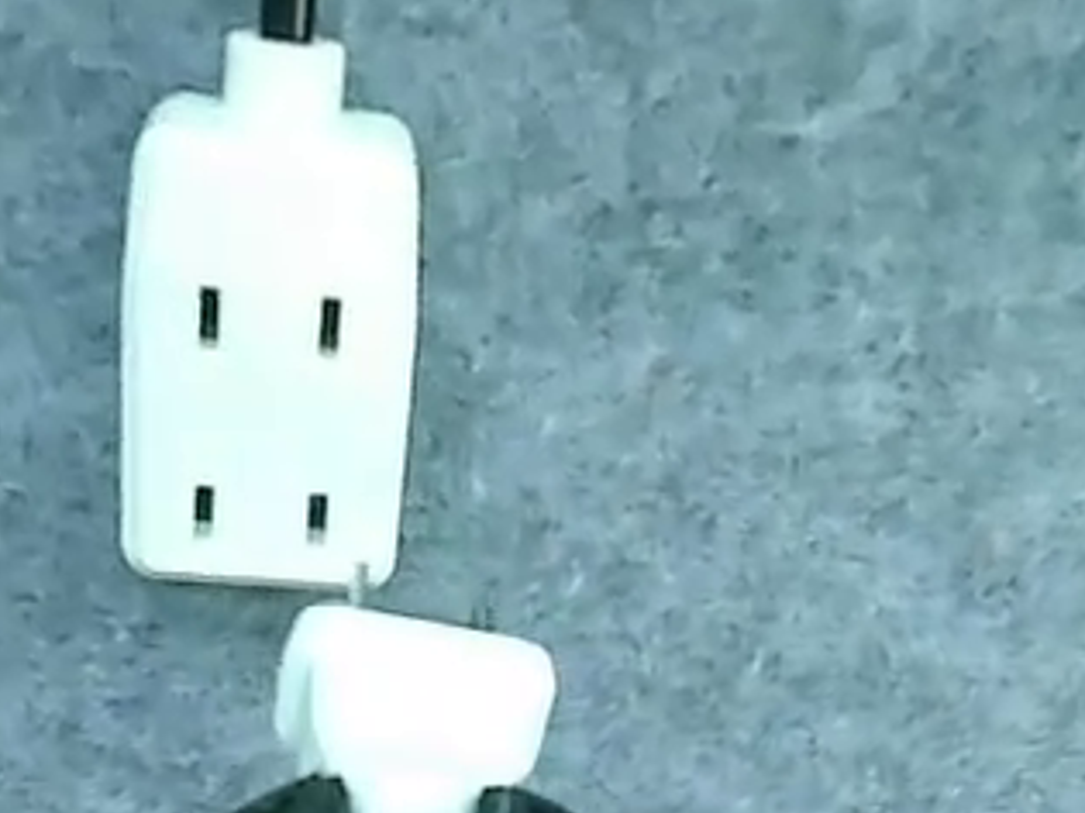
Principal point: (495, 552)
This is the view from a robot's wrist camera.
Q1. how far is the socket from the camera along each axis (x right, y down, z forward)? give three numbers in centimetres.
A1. (-2.4, -2.2, 15.8)

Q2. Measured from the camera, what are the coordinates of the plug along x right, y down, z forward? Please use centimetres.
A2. (-0.8, 1.3, 13.9)

